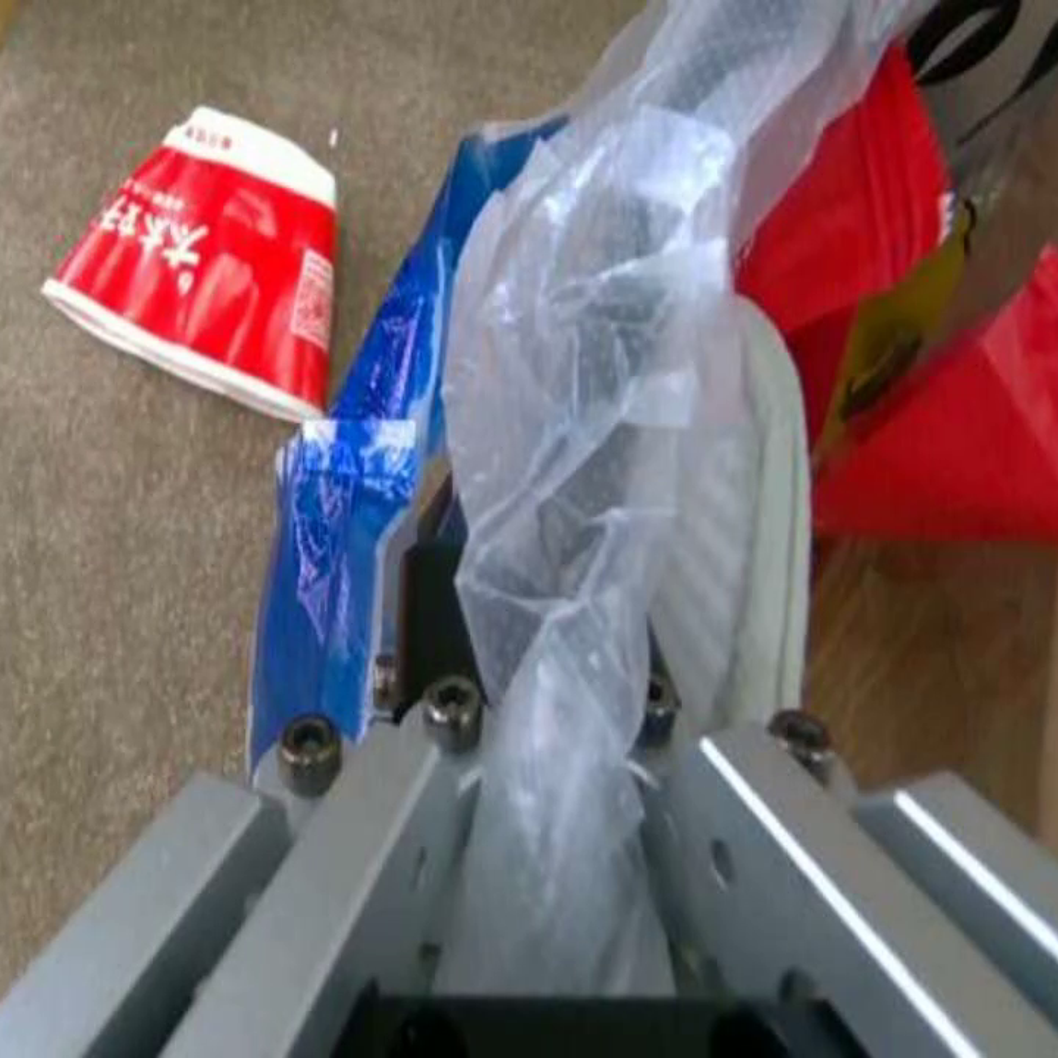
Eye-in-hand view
checking depth order, the red-white cup or the white slipper nearer the camera?
[A] the red-white cup
[B] the white slipper
B
How far apart are the red-white cup and the white slipper in real space, point to point?
[A] 0.336 m
[B] 1.604 m
[C] 0.565 m
[D] 0.952 m
A
How wide should I open the fingers to get around the red-white cup?
[A] 0.069 m
[B] 0.133 m
[C] 0.036 m
[D] 0.019 m
B
